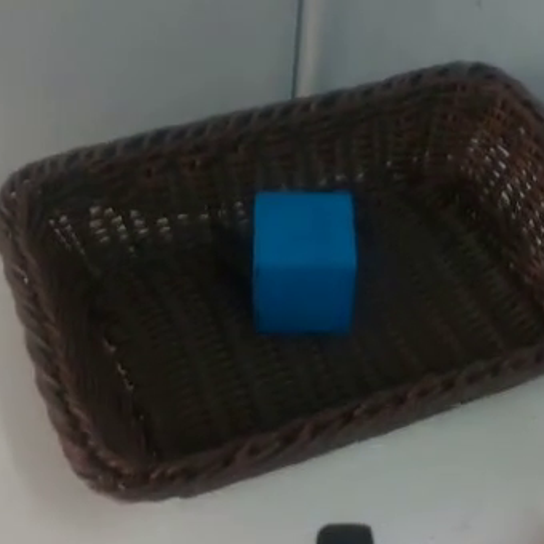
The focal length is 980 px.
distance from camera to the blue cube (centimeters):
46.7
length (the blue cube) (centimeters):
7.0
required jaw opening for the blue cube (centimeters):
4.8
